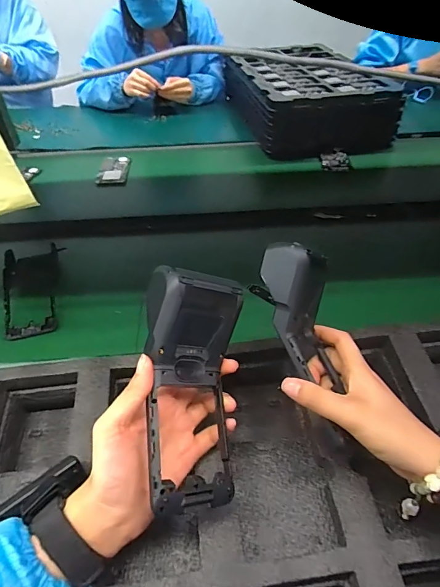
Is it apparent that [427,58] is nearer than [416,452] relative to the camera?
No

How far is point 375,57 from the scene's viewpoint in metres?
1.25

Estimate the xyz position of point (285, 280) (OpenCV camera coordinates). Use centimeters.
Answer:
(5.7, -1.1, 33.9)

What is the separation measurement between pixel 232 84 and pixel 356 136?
489mm

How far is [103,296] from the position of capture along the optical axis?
0.63 m

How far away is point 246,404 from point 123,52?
118.8 cm

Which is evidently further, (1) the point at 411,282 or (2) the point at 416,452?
(1) the point at 411,282

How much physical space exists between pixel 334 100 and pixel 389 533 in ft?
2.83

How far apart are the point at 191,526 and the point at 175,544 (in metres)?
0.02

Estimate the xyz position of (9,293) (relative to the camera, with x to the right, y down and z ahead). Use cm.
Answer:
(-32.4, 0.0, 59.7)

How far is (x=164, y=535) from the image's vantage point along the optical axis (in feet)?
1.10

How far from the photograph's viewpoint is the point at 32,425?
450 mm

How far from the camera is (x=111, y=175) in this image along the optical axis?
879 mm

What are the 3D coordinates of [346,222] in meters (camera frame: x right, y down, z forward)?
(0.245, -0.137, 0.754)

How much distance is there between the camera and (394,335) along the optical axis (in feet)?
1.47

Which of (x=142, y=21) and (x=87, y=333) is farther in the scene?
(x=142, y=21)

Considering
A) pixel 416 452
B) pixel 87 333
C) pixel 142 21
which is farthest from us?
pixel 142 21

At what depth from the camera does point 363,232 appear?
2.452 ft

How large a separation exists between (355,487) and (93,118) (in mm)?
1172

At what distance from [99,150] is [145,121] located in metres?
0.20

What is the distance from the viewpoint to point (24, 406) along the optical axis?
17.09 inches

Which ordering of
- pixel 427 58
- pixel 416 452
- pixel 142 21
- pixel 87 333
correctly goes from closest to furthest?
1. pixel 416 452
2. pixel 87 333
3. pixel 142 21
4. pixel 427 58

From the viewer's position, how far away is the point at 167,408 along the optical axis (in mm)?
329
